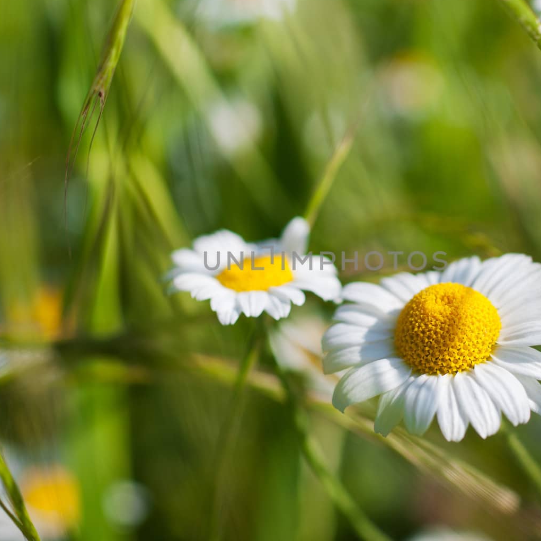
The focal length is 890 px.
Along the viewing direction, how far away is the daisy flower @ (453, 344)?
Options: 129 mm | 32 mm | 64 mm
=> 129 mm
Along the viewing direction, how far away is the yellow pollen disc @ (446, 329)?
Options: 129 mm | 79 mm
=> 129 mm
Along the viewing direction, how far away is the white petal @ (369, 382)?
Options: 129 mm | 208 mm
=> 129 mm
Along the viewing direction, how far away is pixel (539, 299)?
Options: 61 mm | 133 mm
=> 133 mm
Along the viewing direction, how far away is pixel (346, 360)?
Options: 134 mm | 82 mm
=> 134 mm
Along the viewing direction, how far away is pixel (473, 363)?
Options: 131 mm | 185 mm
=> 131 mm
